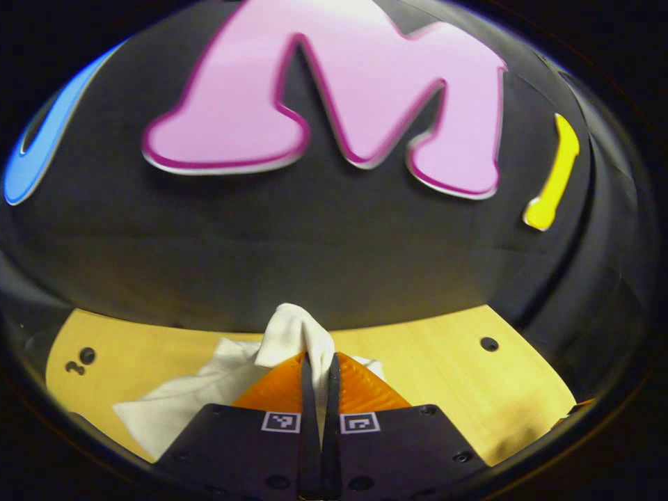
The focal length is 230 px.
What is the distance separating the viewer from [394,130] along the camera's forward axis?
0.15 m

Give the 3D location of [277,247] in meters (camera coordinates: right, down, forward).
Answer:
(-0.053, -0.004, 0.205)

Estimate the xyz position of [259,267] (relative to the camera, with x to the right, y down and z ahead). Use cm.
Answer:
(-7.6, 1.9, 21.7)

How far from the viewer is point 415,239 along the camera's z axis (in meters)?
0.24

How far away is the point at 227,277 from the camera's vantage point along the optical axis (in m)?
0.22

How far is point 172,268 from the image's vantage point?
19.1cm

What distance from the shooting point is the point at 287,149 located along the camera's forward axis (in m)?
0.14

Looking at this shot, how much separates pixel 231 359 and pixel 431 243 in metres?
0.34

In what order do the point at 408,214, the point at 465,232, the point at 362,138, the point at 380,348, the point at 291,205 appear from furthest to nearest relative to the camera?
the point at 380,348
the point at 465,232
the point at 408,214
the point at 291,205
the point at 362,138

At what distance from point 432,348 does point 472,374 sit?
108mm

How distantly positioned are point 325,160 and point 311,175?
18mm

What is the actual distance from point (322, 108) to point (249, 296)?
232 mm

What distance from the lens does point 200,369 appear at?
242 mm

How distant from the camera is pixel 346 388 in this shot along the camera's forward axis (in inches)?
3.52

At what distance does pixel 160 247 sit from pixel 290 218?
13.5cm

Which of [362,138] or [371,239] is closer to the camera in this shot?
[362,138]

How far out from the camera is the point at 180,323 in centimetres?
28.2

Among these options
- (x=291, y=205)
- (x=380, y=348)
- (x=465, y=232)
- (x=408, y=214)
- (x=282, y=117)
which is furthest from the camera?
(x=380, y=348)

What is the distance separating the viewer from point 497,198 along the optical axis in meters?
0.22

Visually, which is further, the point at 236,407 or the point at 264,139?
the point at 264,139

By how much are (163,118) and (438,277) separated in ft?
1.24

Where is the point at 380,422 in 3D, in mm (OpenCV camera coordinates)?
(18, 70, 56)
